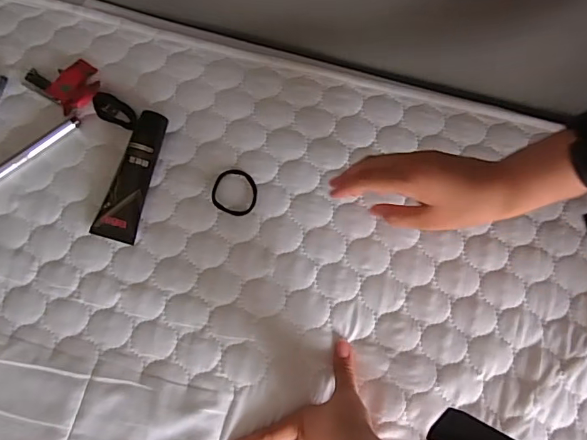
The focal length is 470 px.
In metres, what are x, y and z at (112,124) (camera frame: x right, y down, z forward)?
(-0.187, -0.099, 0.503)

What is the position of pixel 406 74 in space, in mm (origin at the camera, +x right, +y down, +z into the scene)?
(124, -158, 512)

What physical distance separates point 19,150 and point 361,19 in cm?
37.0

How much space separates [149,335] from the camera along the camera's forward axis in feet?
1.475

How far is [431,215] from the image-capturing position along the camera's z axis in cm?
37.1

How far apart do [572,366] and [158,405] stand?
0.374 metres

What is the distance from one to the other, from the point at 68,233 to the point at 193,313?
0.151m

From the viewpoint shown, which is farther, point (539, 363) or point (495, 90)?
point (495, 90)

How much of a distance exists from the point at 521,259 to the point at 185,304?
324mm

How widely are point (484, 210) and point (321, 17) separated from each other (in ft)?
0.838

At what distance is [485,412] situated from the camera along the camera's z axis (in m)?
0.417

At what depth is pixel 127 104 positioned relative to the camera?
51.2 cm

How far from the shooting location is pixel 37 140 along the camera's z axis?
504 millimetres

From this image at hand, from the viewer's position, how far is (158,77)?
0.522 meters

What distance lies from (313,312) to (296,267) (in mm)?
46

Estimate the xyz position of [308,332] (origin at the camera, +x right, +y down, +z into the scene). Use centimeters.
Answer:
(1.4, 10.5, 44.2)

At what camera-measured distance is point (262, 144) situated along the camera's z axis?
19.36 inches

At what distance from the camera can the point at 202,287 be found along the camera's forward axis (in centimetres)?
45.7

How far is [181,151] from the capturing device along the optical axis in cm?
49.5

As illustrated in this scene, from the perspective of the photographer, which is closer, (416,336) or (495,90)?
(416,336)
